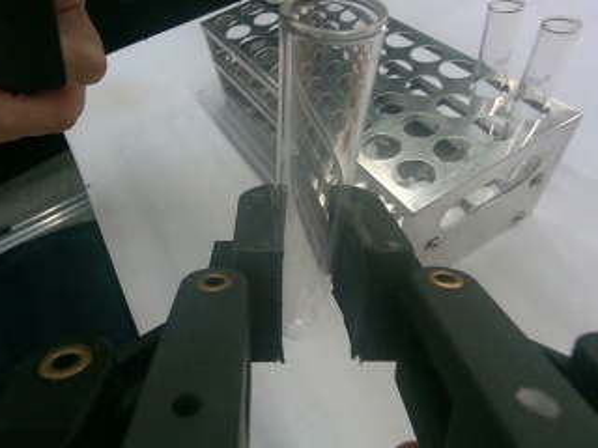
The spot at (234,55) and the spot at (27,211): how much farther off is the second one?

36.9 in

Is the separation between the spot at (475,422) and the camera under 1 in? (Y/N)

N

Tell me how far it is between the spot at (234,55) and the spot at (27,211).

48.7 in

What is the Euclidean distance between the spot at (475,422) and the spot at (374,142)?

6.5 in

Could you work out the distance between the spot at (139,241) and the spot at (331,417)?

6.7 in

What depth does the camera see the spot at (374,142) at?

8.0 in

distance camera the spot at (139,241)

10.9 in

